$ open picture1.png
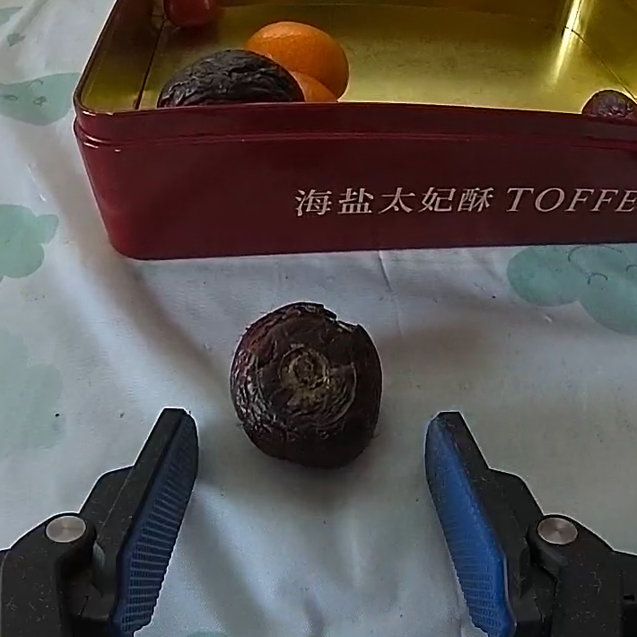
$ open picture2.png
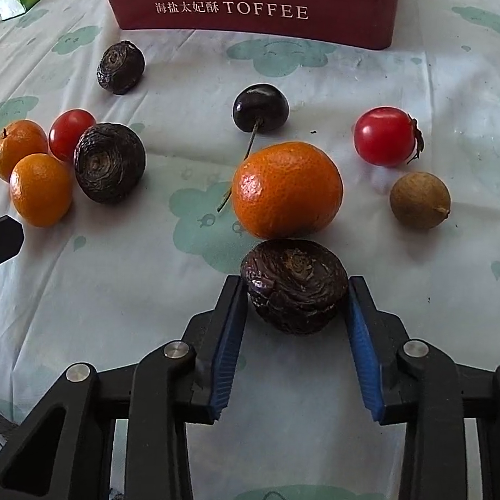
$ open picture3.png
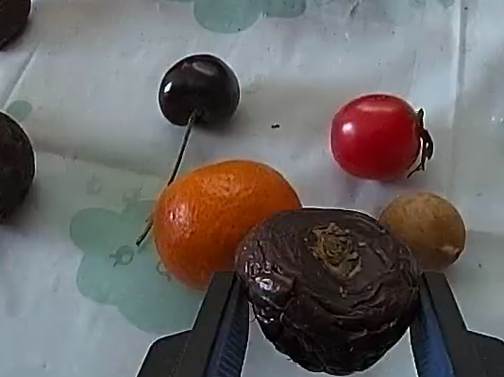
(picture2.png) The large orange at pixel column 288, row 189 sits 11.1 cm from the camera.
